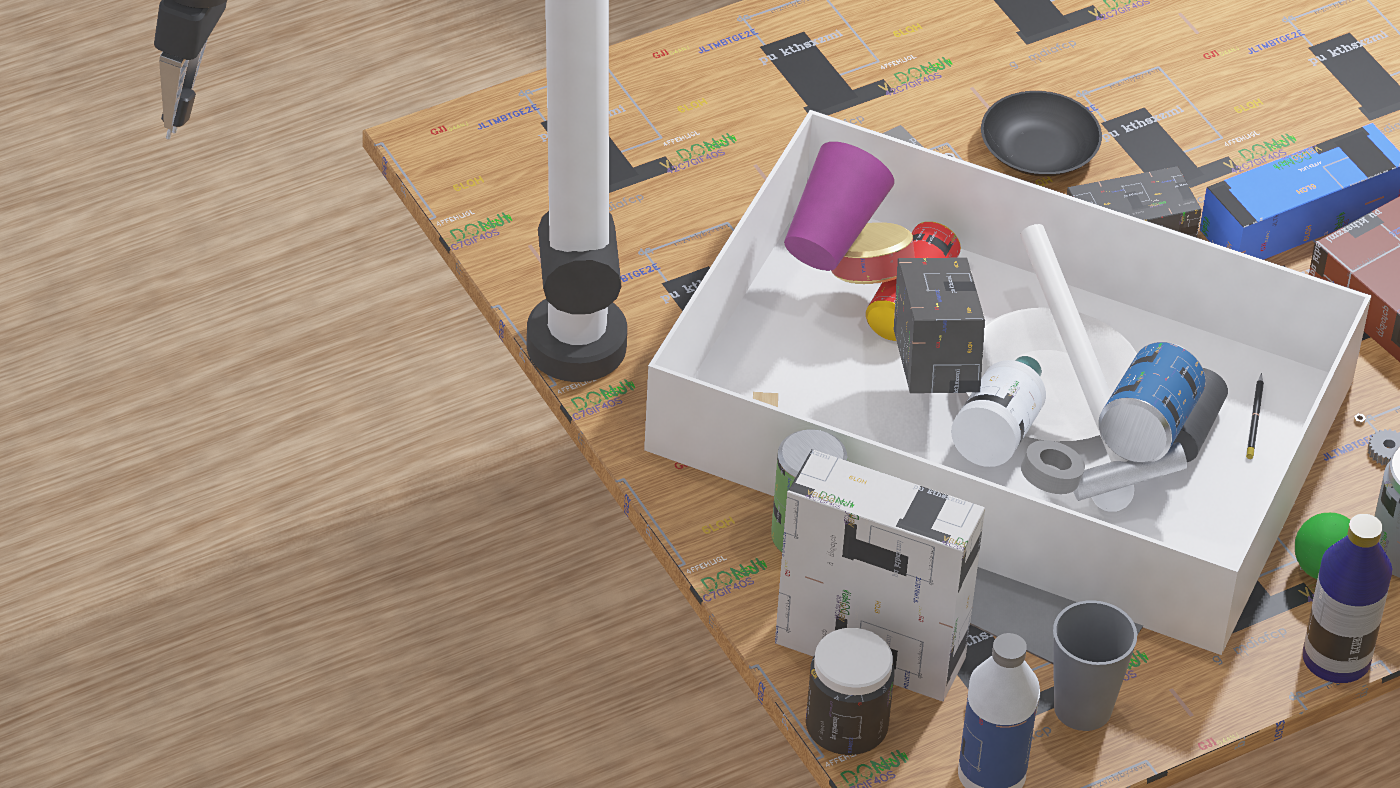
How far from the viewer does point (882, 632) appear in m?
4.229

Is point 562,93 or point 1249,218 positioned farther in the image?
point 1249,218

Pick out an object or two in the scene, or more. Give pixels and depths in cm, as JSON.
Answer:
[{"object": "cup", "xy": [836, 204], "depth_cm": 449.3}]

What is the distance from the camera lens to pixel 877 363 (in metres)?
4.556

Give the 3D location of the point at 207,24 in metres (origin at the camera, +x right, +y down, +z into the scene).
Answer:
(-0.450, -0.338, 4.165)

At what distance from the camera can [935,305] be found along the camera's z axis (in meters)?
4.391

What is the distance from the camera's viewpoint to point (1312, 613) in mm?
4270

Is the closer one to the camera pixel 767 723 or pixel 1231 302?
pixel 1231 302

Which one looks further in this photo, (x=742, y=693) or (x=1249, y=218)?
(x=742, y=693)

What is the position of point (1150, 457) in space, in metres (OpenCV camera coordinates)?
(0.431, 0.061, 4.366)

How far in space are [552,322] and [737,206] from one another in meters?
0.298

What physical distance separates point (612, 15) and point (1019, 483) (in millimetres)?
1784

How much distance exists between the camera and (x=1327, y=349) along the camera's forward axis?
14.938ft

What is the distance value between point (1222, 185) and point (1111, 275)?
162 millimetres

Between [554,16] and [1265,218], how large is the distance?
0.848 metres

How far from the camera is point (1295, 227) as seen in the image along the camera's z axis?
184.03 inches

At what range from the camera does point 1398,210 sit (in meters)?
4.659

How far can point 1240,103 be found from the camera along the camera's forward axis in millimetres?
4846
